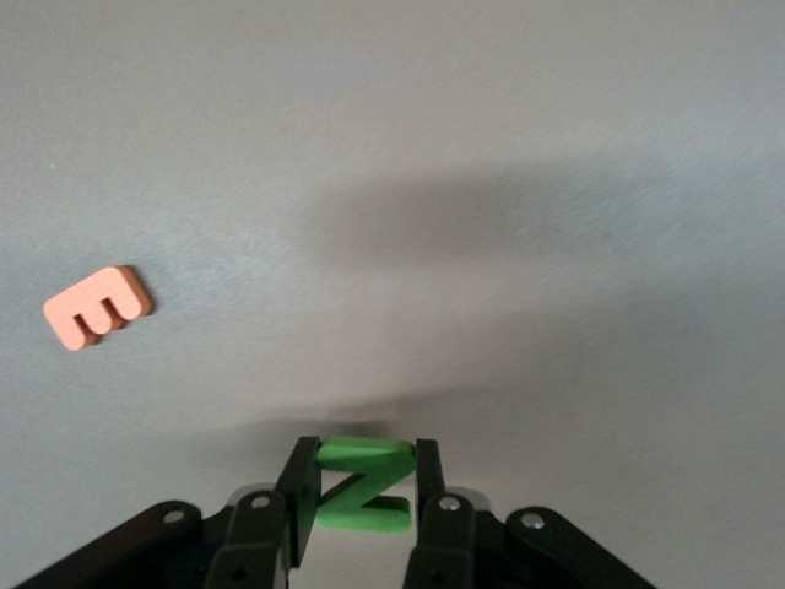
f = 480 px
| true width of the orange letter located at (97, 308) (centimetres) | 2.0 |
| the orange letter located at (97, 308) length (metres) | 0.034 |
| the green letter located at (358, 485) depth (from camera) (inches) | 6.0 |
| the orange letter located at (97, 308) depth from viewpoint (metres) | 0.165 |
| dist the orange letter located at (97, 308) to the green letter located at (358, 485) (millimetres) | 109 |
